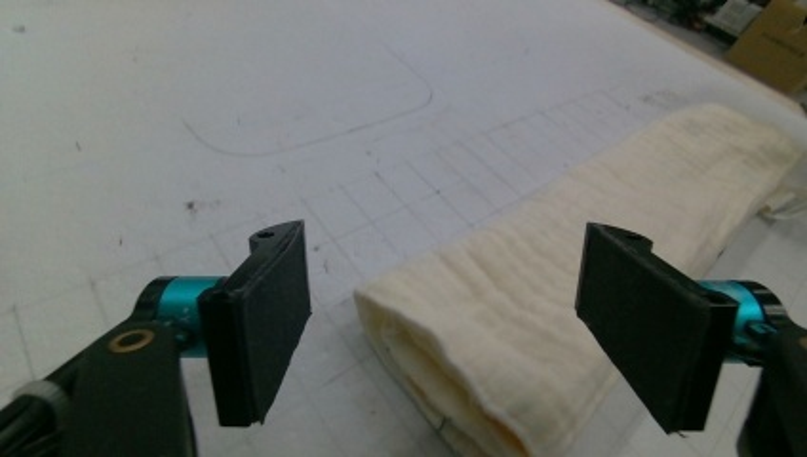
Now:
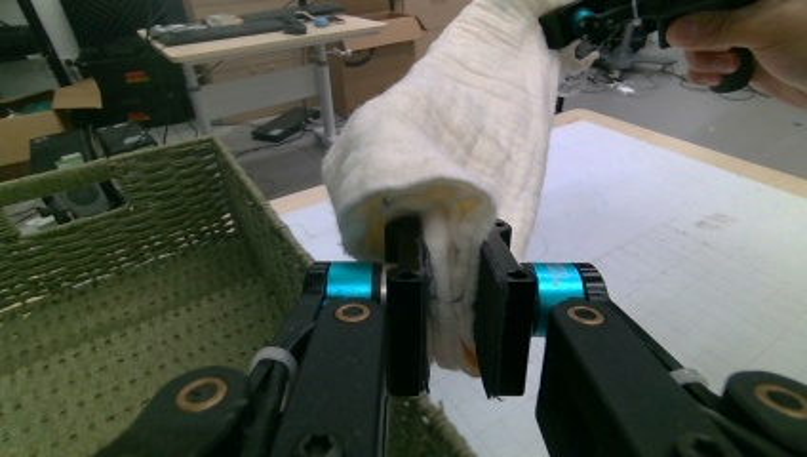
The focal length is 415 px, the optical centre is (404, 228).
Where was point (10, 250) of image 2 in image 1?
out of view
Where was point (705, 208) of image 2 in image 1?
[652, 81]
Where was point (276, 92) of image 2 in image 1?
out of view
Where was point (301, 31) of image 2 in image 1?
out of view
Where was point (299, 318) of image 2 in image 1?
on the gripper
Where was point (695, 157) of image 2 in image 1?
[639, 23]
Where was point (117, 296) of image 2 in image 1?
out of view
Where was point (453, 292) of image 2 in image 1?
moved
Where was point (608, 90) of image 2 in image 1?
out of view
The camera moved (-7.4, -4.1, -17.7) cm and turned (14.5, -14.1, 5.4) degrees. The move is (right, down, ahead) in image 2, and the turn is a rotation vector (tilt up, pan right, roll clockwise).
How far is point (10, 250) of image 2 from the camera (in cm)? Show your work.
Match in image 1: out of view, so can't triangulate
Depth: about 34.6 cm
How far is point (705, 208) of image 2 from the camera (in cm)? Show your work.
Match in image 1: (652, 81)
Lens distortion: small
Corrected for the turn = (652, 81) rotated by (-14.5, 14.1, -5.4) degrees = (779, 145)
Parallax in x = 779 - 705 = 74 px
Pixels from centre = 779 - 404 = 375 px
Depth = (focal length * move right - pixels from centre * move ahead) / parallax = (415 * (-7.4) - 375 * (-17.7)) / 74 = (-3071 - (-6637.5)) / 74 = 3566.5 / 74 = 48.2 cm
